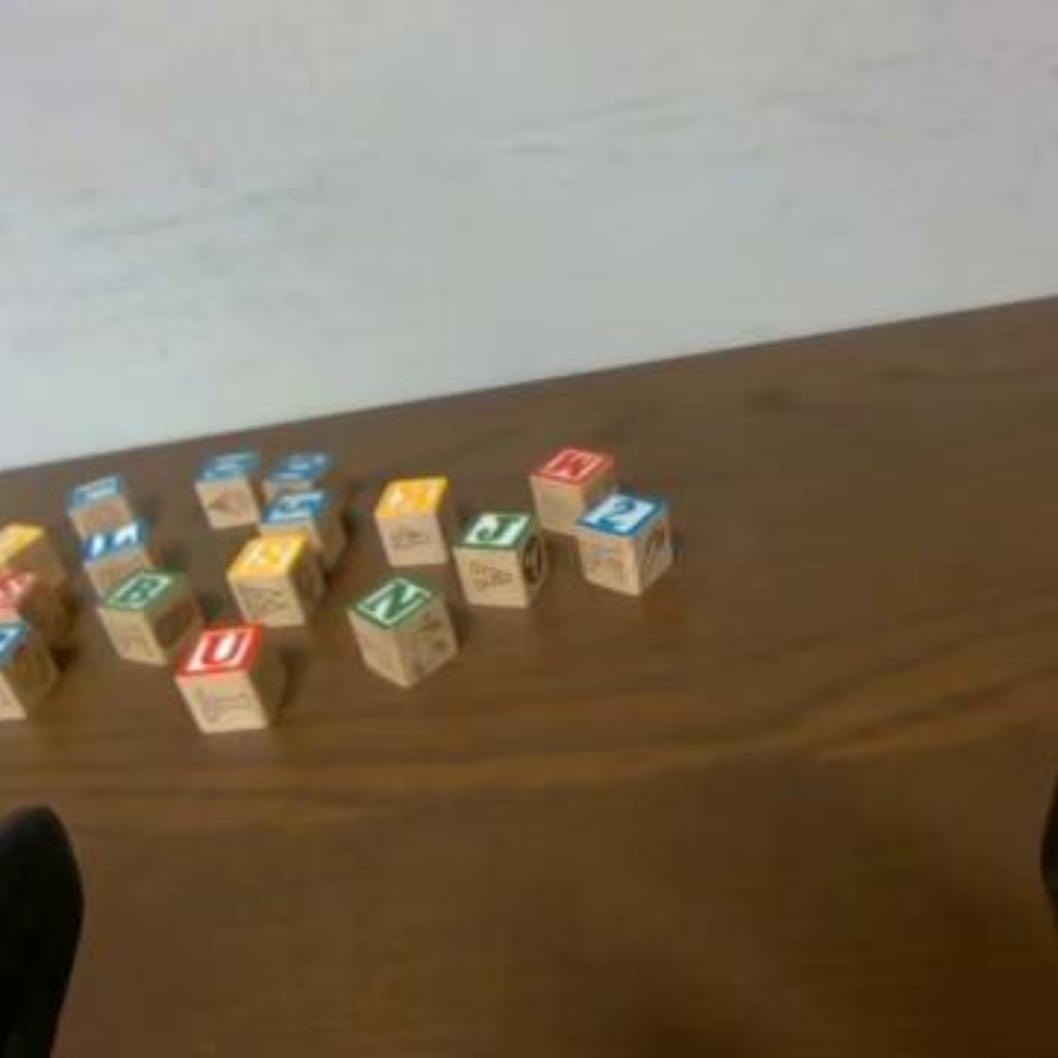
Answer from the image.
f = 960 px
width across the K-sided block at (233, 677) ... 0.040m
